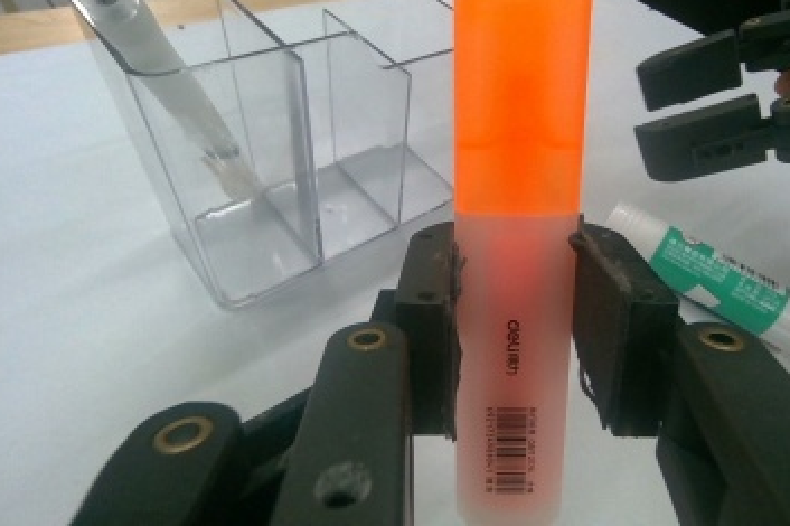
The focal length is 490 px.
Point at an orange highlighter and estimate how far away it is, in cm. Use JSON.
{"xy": [520, 27], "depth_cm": 8.1}
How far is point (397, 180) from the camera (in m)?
0.205
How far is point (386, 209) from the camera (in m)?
0.214
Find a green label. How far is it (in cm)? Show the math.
Location: (701, 274)
Edges: (656, 249), (778, 315)
Apparent span = sqrt((778 - 656)**2 + (315 - 249)**2) = 139 px
Real span ~ 5.6 cm
Distance = focal length * real span / apparent span = 490 * 5.6 / 139 = 19.7 cm
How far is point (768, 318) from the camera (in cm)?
20.6
